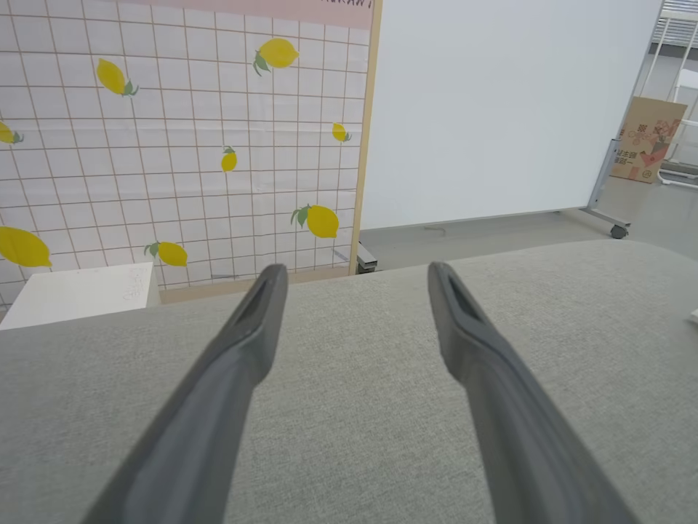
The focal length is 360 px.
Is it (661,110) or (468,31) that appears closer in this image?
(468,31)

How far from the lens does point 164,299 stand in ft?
2.632

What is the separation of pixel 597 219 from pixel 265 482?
1.796m

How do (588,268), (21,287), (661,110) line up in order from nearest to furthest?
(588,268), (21,287), (661,110)

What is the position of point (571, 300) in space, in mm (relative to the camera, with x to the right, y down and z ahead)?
(216, 38, 348)

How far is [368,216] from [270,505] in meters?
0.975

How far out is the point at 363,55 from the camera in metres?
0.712

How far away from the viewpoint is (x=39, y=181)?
23.61 inches

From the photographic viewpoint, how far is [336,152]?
78.7cm

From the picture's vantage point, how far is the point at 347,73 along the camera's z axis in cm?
71.6

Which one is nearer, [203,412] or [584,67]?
[203,412]

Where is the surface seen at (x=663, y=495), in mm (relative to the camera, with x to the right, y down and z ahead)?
(166, 124, 184)

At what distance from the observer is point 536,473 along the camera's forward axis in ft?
0.217

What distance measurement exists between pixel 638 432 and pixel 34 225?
887 mm

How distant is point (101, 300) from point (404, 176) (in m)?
0.835

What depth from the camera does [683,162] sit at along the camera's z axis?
2.662 metres

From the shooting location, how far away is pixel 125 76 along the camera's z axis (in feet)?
1.886

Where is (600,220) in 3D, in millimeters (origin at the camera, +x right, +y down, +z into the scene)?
(1092, -184, 1537)

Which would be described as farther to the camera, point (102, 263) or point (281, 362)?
point (102, 263)

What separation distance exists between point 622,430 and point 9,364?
0.400 m

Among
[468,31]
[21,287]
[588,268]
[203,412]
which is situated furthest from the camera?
[468,31]

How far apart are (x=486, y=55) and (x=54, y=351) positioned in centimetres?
114.9

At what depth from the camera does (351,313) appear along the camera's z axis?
30.2cm
